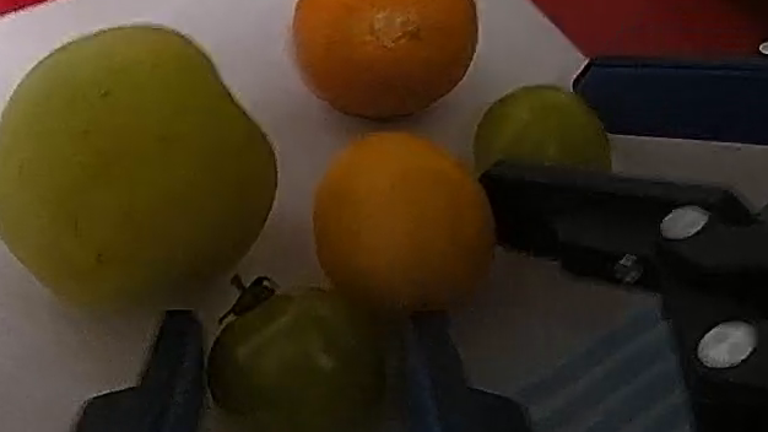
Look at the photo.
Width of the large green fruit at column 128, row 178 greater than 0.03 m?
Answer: Yes
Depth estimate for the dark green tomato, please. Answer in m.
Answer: 0.111 m
